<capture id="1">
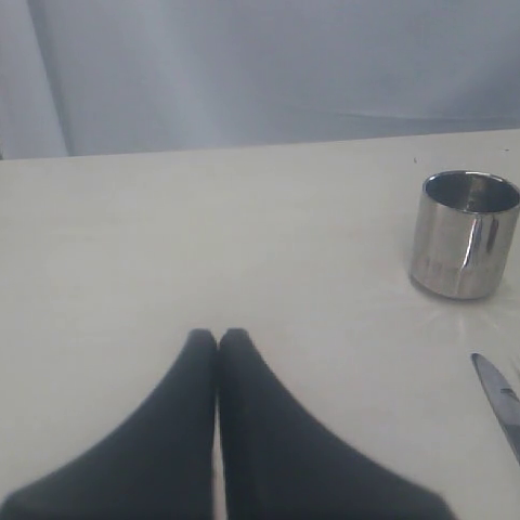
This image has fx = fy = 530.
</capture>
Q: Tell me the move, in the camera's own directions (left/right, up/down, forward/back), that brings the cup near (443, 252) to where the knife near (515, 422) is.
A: right 0.8cm, down 9.7cm, back 8.0cm
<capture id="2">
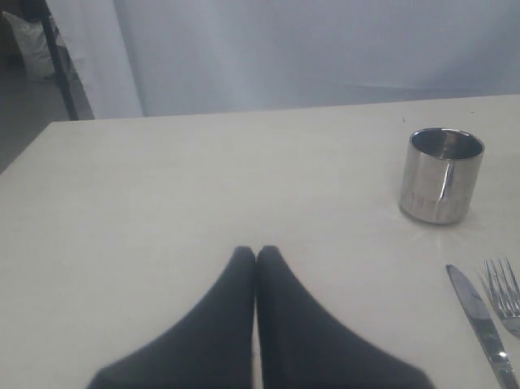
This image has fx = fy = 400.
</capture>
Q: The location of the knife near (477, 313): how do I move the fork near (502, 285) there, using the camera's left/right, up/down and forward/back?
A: left 3.3cm, down 1.6cm, back 2.3cm
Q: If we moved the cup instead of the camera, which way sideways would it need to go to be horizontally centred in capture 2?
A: left
